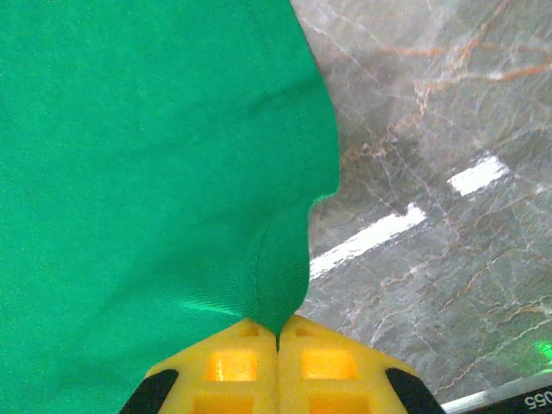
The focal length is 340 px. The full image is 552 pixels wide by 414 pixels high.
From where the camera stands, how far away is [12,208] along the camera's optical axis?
171mm

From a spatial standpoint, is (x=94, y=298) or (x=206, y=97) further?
(x=94, y=298)

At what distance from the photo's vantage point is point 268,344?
0.072m

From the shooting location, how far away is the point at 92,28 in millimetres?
135

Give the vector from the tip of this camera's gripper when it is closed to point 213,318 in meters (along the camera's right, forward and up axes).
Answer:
(-0.033, 0.071, -0.021)

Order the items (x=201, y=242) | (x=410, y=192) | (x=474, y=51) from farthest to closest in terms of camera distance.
(x=201, y=242), (x=410, y=192), (x=474, y=51)

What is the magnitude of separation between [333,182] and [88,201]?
0.119 metres

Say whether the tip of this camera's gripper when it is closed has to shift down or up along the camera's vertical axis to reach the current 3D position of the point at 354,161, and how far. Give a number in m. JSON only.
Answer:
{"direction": "up", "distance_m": 0.052}

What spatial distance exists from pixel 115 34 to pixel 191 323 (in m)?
0.135

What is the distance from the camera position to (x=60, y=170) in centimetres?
16.1

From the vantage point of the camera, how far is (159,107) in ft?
0.462

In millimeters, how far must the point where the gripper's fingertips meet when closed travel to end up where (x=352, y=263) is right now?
65

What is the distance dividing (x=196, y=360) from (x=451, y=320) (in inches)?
4.95

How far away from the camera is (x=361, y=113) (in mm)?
127

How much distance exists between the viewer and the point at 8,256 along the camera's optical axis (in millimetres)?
182

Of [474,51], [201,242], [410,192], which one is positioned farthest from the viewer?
[201,242]

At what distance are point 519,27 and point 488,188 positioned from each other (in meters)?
0.055

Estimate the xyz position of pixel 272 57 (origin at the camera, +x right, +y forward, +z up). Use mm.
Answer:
(-2, 126, 55)

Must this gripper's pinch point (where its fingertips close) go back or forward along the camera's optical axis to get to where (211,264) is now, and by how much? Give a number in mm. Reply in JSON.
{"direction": "forward", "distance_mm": 62}

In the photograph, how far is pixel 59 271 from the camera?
182 mm

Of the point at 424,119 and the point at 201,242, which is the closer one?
the point at 424,119

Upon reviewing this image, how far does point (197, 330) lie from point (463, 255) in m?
0.128

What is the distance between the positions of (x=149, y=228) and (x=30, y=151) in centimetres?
6.8

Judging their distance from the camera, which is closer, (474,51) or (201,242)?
(474,51)

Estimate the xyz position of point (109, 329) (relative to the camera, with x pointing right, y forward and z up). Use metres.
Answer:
(-0.095, 0.187, -0.070)

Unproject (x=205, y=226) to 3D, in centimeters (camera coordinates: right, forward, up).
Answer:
(-3.4, 15.4, -1.0)

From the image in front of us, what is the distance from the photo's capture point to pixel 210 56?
0.130m
